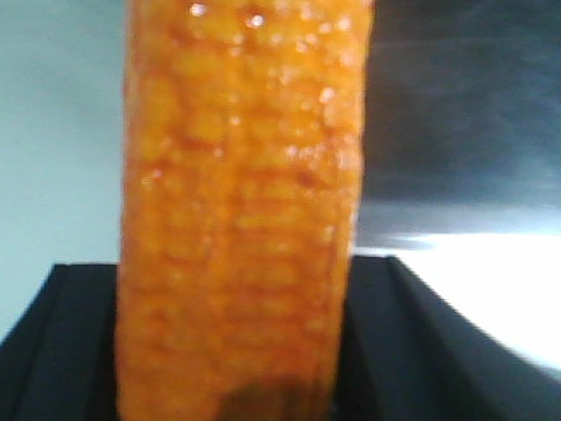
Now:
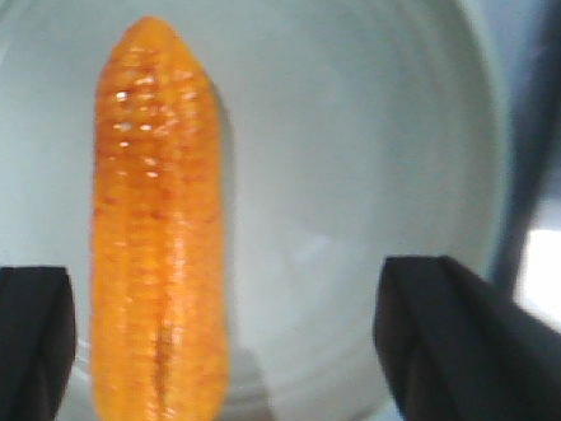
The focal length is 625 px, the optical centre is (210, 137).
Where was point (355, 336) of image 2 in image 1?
hidden
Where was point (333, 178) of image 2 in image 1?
hidden
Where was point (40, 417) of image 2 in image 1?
on the gripper
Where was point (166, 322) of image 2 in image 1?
hidden
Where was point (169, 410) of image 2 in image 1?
out of view
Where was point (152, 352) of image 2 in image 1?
hidden
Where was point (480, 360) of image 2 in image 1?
on the gripper
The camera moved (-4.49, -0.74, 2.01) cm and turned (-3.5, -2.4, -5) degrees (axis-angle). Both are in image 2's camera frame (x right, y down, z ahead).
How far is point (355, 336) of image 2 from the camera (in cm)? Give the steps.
Same point in image 1: hidden, so can't triangulate
Depth by eye ≈ 19.8 cm
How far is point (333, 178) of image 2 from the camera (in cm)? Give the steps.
Same point in image 1: hidden, so can't triangulate
Depth by eye ≈ 19.9 cm
